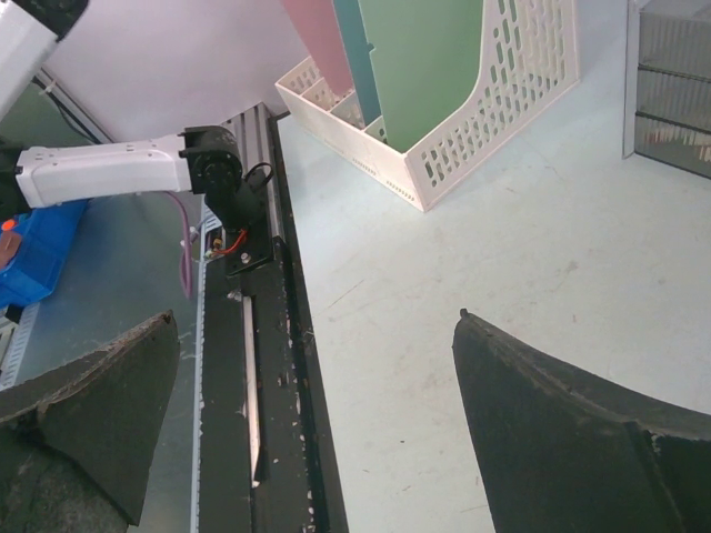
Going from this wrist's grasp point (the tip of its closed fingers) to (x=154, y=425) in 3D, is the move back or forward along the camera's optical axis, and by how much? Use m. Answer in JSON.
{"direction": "back", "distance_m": 0.028}

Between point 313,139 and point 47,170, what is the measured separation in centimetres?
38.4

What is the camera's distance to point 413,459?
41.5cm

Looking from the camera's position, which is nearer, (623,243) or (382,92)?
(623,243)

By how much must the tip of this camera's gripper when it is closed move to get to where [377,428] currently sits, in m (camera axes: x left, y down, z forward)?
(-0.032, 0.132, 0.294)

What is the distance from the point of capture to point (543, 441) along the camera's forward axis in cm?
9.2

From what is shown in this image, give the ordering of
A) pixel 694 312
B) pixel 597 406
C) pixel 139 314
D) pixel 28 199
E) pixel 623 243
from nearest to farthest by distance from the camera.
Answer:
pixel 597 406
pixel 694 312
pixel 623 243
pixel 28 199
pixel 139 314

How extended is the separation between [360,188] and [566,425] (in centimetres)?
57.9

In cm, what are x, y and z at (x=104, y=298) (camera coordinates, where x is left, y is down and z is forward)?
(39.2, 5.0, 72.1)

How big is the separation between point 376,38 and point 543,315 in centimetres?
29.7

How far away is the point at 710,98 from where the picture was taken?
40.4cm

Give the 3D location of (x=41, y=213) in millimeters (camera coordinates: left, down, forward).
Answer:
(555, -93, 803)

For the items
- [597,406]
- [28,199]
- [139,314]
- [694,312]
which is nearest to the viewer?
[597,406]

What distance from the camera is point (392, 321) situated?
0.506 m

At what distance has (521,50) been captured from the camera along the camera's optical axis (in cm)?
52.6

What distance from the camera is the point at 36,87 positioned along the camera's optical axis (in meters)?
0.771

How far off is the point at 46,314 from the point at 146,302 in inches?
8.91

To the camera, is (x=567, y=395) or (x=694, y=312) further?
(x=694, y=312)

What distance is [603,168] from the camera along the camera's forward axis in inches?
20.43

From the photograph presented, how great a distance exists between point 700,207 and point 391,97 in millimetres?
304

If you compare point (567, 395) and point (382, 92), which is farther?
point (382, 92)

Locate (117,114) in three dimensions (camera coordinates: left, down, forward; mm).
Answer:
(444, -283, 859)

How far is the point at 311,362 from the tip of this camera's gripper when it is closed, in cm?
38.1

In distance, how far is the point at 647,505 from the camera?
2.56 inches

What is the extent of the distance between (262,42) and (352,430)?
0.674 m

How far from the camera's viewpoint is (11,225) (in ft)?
2.789

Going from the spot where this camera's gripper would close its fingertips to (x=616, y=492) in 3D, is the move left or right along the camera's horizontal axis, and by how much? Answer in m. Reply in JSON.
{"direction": "right", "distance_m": 0.050}
